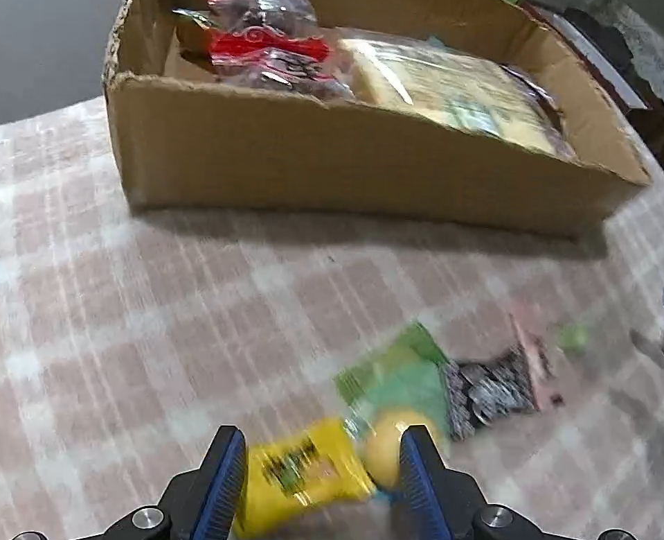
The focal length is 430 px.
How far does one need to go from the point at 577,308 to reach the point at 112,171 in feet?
0.78

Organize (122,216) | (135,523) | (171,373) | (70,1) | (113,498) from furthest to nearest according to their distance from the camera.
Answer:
(70,1) > (122,216) > (171,373) > (113,498) > (135,523)

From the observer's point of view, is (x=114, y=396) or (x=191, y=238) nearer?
(x=114, y=396)

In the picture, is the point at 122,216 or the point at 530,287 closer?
the point at 122,216

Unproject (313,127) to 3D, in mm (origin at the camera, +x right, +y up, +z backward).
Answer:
(-5, 44, -126)

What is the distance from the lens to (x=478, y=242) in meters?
0.20

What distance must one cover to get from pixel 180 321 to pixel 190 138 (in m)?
0.06

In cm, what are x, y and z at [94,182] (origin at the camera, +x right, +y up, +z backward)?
(-9.6, 3.8, -15.3)

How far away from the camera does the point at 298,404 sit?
137mm

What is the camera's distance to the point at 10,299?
12.1cm

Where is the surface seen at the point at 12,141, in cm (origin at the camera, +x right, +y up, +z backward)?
(-14.5, 6.5, -15.0)

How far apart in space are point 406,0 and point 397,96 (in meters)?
0.13

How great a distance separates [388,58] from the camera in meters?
0.19

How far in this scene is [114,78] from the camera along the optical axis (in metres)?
0.10

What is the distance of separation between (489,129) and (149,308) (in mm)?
165

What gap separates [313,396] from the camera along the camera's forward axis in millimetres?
140

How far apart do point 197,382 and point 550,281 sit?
0.18 meters

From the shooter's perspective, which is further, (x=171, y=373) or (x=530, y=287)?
(x=530, y=287)

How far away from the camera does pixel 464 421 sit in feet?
0.48

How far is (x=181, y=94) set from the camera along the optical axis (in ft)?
0.35

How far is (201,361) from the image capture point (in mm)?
134

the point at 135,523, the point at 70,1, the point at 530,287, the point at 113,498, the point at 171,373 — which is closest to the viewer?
the point at 135,523

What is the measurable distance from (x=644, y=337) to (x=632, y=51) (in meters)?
1.14
